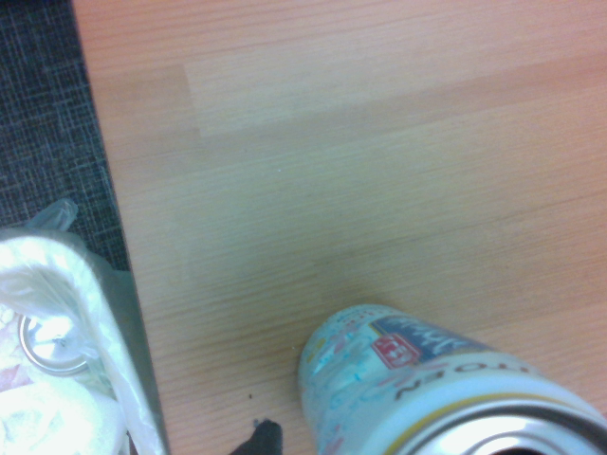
Along the viewing direction, how far away is pixel (11, 409)? Round it. Tell me briefly. Approximately 40 centimeters.
Along the viewing direction, how far away is pixel (329, 332)? Round it. Tell me briefly. Approximately 21 centimeters.
Along the viewing direction, how far away is pixel (515, 376)? Round it. Tell me briefly. Approximately 10 centimeters.
Along the viewing direction, how far away is pixel (161, 301)? Round it. Tell me briefly. Approximately 23 centimeters.
Along the viewing direction, how far away is pixel (132, 267)? Round it. Tell me briefly. Approximately 23 centimeters.
